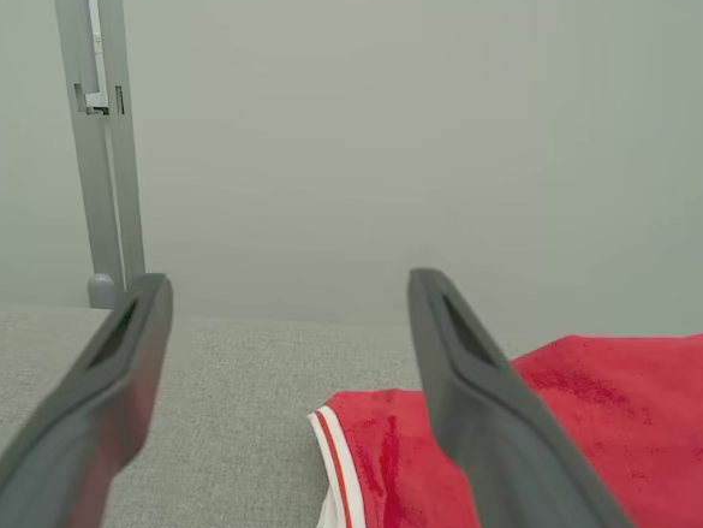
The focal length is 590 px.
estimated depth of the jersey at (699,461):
9.9 inches
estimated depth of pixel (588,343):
11.6 inches
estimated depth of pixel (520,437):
3.1 inches
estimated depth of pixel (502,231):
31.6 inches
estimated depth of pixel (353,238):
31.4 inches
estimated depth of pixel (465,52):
27.7 inches
